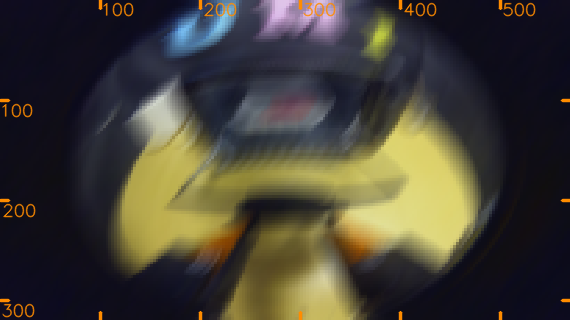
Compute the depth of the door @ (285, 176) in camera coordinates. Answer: Approx. 24.2 cm.
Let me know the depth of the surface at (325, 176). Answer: Approx. 23.9 cm.
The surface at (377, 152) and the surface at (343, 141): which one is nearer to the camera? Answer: The surface at (343, 141).
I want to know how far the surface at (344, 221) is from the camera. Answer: Approx. 19.0 cm.
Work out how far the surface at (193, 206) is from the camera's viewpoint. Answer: Approx. 21.1 cm.
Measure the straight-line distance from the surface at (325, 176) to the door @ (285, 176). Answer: Approx. 6.7 cm.
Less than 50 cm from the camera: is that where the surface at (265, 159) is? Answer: Yep.
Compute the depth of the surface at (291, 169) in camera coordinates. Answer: Approx. 25.0 cm.
